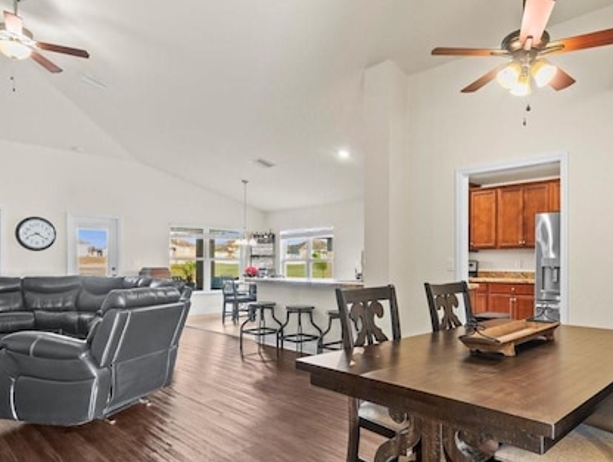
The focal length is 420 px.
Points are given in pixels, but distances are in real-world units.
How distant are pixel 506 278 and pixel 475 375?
194 inches

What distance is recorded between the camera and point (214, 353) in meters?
5.62

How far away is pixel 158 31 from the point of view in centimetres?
485

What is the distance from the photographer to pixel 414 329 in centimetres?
419

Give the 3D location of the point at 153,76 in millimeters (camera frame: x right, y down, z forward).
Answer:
(-1867, -1905, 5781)

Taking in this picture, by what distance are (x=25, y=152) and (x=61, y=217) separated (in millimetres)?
1209

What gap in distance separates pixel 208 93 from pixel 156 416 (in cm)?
410

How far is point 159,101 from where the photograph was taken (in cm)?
640

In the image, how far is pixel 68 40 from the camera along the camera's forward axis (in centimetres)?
565

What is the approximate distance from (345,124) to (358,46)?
1.51 metres

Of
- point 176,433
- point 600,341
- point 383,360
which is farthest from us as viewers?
point 176,433

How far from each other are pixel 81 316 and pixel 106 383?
3.18 meters

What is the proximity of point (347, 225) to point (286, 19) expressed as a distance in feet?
17.7

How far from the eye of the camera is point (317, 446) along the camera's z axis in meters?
2.58

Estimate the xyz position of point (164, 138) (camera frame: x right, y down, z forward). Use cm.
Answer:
(-237, -154, 774)

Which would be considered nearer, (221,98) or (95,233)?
(221,98)

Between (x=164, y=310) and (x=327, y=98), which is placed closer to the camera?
(x=164, y=310)

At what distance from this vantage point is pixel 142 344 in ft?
10.8

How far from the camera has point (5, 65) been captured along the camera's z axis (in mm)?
6550

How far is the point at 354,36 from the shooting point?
13.3ft

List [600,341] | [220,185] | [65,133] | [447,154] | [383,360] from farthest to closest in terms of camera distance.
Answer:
[220,185], [65,133], [447,154], [600,341], [383,360]

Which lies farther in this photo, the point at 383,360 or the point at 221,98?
the point at 221,98

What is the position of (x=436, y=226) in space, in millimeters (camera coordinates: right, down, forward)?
(1334, -33, 4112)
